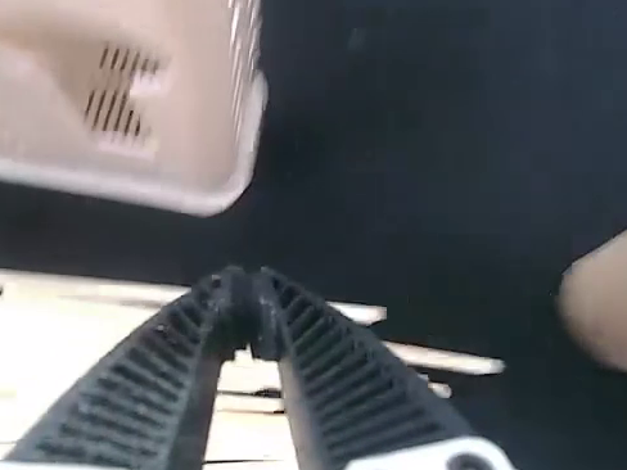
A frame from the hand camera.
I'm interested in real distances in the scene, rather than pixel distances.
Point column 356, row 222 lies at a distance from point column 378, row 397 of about 15.4 cm.
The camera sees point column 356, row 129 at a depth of 25.8 cm.
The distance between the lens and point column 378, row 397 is 9.6 cm.
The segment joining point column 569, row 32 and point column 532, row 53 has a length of 2.3 cm.
